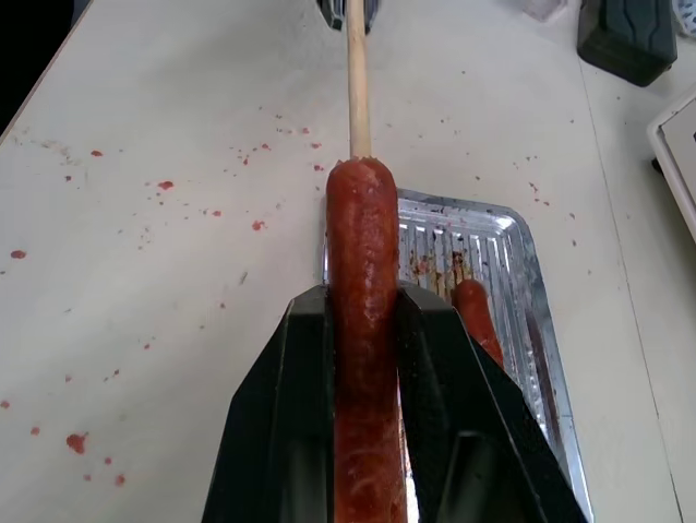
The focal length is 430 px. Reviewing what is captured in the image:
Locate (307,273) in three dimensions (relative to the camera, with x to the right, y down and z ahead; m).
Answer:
(-0.023, 0.007, 0.242)

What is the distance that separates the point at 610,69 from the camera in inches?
16.24

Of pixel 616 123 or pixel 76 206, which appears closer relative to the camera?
pixel 76 206

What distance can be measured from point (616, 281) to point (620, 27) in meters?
0.260

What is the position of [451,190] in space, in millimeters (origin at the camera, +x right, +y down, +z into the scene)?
(70, -49, 297)

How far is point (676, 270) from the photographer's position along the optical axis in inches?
12.40

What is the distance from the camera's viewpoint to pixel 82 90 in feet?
0.852

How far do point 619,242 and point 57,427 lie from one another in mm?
359

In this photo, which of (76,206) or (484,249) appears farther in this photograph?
(484,249)

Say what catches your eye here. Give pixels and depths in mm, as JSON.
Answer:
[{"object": "reddish sausage", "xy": [363, 328], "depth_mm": 88}]

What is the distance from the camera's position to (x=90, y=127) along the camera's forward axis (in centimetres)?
25.0

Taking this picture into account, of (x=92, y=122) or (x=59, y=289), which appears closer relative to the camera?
(x=59, y=289)

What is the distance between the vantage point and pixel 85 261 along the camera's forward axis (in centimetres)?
21.6

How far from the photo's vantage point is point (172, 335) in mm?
210

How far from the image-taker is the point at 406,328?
8.3 centimetres

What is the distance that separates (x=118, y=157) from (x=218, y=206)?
2.56 inches

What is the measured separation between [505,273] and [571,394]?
79mm

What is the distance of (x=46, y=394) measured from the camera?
0.187 m
